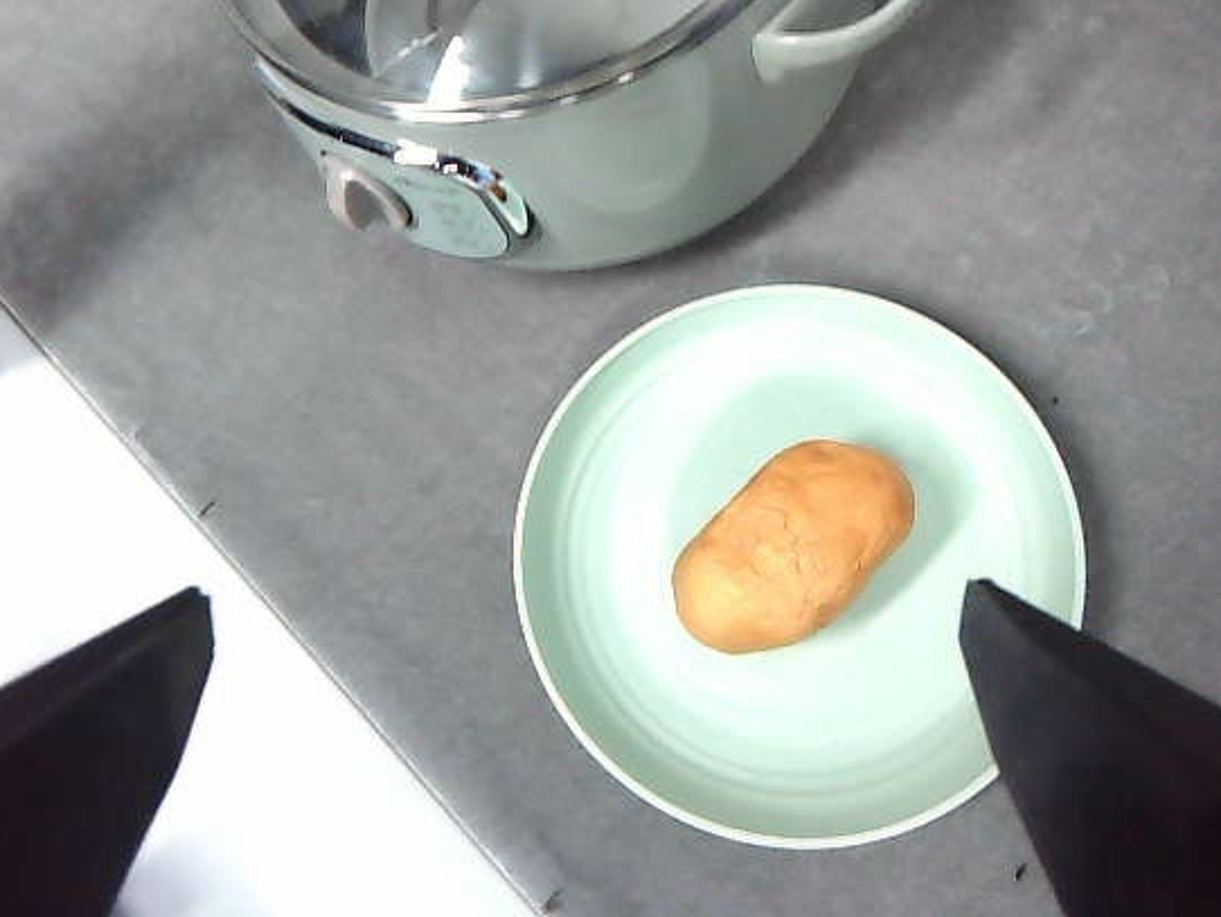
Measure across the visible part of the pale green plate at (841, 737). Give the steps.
Actual size ≈ 20.0 cm
Edge pixels: (656, 806), (927, 317)
Apparent size = √((927 - 656)² + (806 - 317)²) = 559 px
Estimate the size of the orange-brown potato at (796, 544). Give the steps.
Actual size ≈ 8.6 cm
Edge pixels: (703, 641), (881, 456)
Apparent size = √((881 - 703)² + (641 - 456)²) = 257 px
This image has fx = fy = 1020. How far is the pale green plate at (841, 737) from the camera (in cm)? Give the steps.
Distance from the camera = focal length × actual size / apparent size = 1020 × 20.0 / 559 = 36.5 cm
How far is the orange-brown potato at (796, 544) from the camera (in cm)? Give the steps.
Distance from the camera = focal length × actual size / apparent size = 1020 × 8.6 / 257 = 34.1 cm
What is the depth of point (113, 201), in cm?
52.4
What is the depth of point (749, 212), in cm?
43.9
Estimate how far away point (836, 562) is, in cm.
33.2
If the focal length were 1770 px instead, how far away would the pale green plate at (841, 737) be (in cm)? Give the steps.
Distance from the camera = focal length × actual size / apparent size = 1770 × 20.0 / 559 = 63.3 cm
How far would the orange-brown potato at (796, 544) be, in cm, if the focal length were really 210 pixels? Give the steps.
Distance from the camera = focal length × actual size / apparent size = 210 × 8.6 / 257 = 7.0 cm
